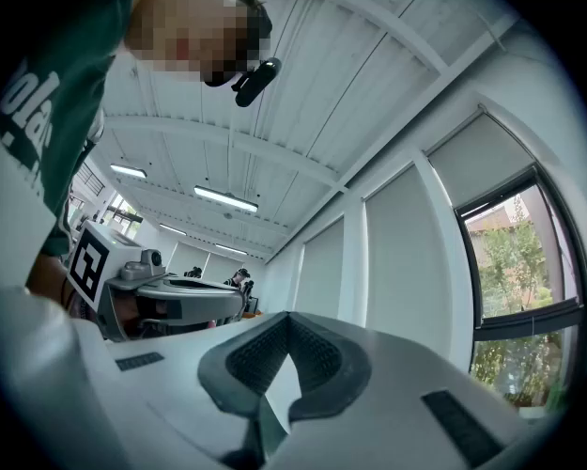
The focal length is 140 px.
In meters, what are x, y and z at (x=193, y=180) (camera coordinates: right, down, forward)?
(-1.852, -1.028, 2.272)

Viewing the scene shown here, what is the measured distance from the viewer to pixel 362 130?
1.210 meters

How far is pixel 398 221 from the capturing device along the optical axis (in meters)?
1.112

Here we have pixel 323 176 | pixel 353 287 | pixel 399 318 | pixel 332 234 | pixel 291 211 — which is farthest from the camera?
pixel 291 211

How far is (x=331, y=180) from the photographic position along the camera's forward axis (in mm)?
1701

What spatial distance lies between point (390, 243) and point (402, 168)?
0.762 meters

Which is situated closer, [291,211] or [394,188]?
[394,188]

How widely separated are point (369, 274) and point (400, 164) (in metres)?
1.118

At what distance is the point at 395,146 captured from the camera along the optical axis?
1.100 metres

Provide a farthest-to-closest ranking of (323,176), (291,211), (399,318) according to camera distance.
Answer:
(291,211)
(323,176)
(399,318)

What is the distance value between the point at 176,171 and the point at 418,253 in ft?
11.597

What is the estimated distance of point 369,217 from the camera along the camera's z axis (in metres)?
1.503

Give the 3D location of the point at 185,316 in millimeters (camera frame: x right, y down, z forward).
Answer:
(-98, 73, 99)

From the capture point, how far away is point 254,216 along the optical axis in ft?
10.158

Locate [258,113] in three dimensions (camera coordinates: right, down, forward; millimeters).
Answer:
(-361, -1287, 1235)

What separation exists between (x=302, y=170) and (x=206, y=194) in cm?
159.7

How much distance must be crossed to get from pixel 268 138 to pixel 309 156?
0.541 meters

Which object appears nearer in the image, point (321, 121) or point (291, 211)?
point (321, 121)

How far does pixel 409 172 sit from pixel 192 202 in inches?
144.98

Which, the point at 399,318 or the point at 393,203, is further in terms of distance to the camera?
the point at 393,203

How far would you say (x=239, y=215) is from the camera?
2.997 m

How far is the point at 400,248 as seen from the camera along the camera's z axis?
1017 mm

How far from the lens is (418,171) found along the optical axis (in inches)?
39.17
